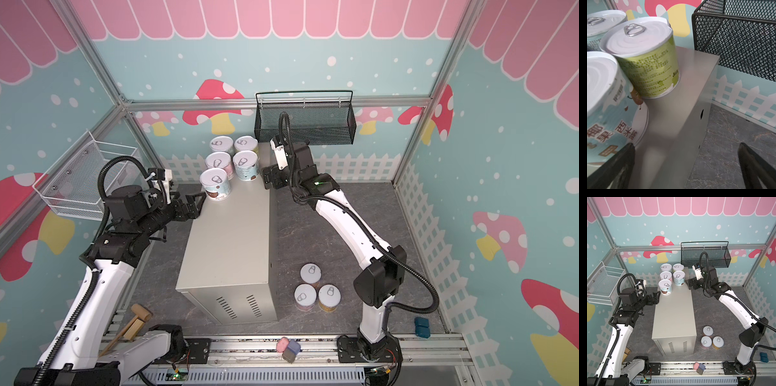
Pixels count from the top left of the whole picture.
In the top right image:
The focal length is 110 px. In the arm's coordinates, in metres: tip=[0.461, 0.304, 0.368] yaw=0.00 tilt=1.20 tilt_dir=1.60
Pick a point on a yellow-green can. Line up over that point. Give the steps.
Yellow-green can: pixel (649, 65)
Spot straight below the gripper: (692, 180)
Error right in the picture ≈ -0.032 m
Error up in the picture ≈ 0.060 m
Picture right, in the arm's axes = (cos(yaw), sin(yaw)) = (cos(0.00), sin(0.00)) = (1.000, 0.000)
Picture up, in the arm's axes = (-sin(yaw), cos(yaw)) = (0.000, 1.000)
Move = error right × picture right + error up × picture up = -0.032 × (1.000, 0.000) + 0.060 × (0.000, 1.000) = (-0.032, 0.060) m
New position = tip + move = (0.461, 0.304) + (-0.032, 0.060) = (0.429, 0.364) m
Length of the move = √((-0.032)² + 0.060²) = 0.068 m
Already lined up (within 0.02 m)? 0.068 ≥ 0.02, so no
